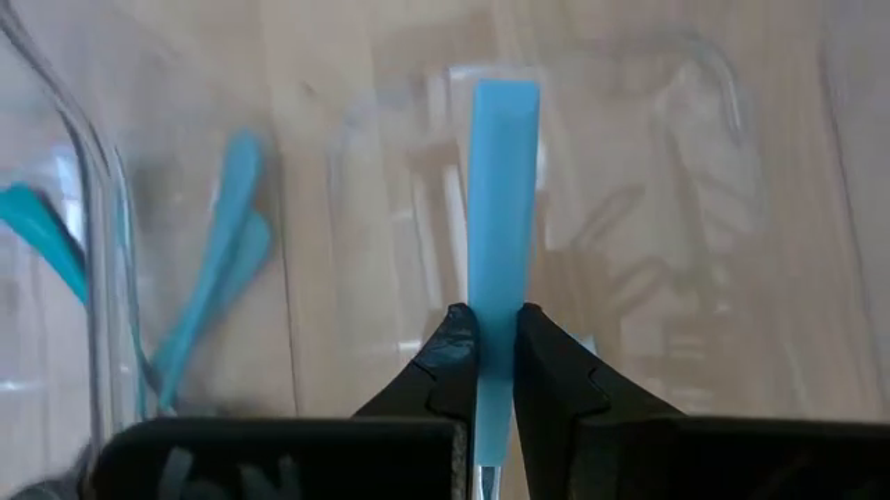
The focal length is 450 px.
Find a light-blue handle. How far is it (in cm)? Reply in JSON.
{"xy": [505, 103], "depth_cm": 9.1}
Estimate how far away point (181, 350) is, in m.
0.184
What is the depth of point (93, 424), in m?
0.194
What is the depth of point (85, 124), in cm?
20.6
